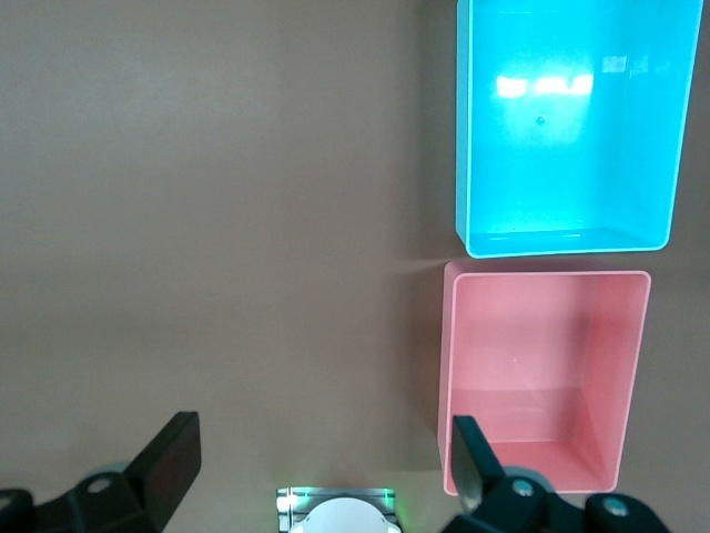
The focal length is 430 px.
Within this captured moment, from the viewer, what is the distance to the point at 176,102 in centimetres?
56.0

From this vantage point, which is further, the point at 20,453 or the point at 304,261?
the point at 20,453

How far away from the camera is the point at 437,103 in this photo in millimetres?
562

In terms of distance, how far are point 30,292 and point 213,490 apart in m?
0.42

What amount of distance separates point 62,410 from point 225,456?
0.27 meters

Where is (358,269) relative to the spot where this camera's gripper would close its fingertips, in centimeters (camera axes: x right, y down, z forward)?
(1.2, -5.8, 45.3)

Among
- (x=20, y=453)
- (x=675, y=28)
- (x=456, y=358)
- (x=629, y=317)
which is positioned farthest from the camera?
(x=20, y=453)

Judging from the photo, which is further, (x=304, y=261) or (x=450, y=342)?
(x=304, y=261)

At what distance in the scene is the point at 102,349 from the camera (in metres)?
0.65

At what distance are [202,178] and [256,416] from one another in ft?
1.22

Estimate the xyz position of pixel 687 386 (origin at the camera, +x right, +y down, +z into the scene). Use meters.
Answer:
(0.515, 0.185, 0.664)

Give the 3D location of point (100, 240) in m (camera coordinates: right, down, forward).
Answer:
(-0.366, -0.039, 0.605)

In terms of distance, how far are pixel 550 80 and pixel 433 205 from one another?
0.725 feet

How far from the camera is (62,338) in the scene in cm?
64.2

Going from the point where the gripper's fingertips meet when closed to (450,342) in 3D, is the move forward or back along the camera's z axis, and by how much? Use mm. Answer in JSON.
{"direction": "forward", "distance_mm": 377}

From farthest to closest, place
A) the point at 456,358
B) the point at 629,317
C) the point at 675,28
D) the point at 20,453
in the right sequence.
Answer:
the point at 20,453 → the point at 456,358 → the point at 629,317 → the point at 675,28

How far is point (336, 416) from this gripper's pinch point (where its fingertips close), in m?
0.54

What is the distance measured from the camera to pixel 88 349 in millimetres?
647

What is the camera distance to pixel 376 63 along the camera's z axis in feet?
1.80

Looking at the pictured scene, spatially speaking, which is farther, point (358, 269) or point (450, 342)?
point (358, 269)

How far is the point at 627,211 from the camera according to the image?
0.56 meters

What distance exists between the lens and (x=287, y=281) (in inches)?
24.46

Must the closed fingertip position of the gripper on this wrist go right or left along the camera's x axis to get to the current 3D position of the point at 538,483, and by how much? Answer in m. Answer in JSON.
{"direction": "right", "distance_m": 0.056}

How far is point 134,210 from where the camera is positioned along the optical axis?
0.59 metres

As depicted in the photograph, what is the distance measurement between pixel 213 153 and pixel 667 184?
1.860ft

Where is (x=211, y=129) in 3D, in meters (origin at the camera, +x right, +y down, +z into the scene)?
(-0.195, -0.185, 0.569)

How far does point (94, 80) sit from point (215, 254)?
0.27 meters
